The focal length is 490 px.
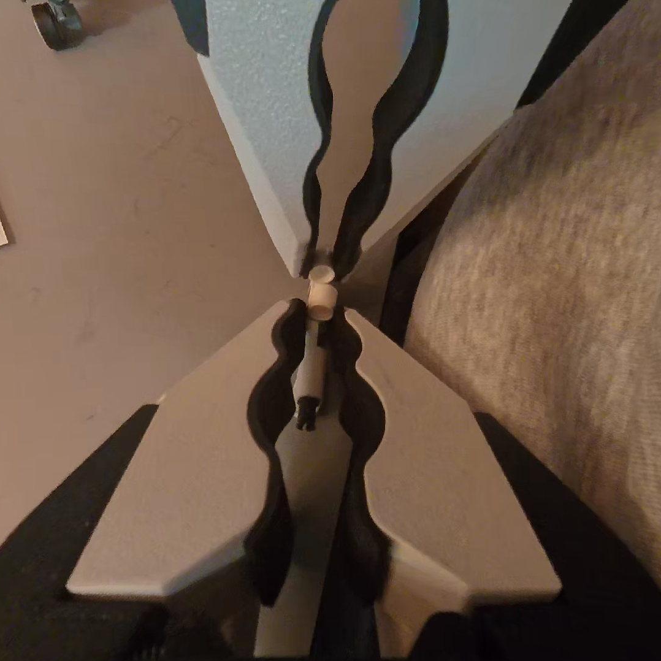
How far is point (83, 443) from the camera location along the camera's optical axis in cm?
14.1

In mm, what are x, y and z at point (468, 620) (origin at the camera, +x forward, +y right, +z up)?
(59, 17, -36)

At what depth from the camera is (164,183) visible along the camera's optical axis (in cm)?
18.1

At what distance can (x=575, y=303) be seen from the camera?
10.8 centimetres

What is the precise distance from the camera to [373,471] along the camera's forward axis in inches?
3.16

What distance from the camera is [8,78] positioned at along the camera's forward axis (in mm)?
200

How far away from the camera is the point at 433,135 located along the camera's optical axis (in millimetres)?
104

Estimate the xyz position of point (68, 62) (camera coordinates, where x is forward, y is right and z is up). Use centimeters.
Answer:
(20.4, -10.5, 10.6)

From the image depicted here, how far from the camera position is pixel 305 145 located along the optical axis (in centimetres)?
10.4

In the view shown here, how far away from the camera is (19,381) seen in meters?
0.15

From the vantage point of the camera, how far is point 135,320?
15.8 cm
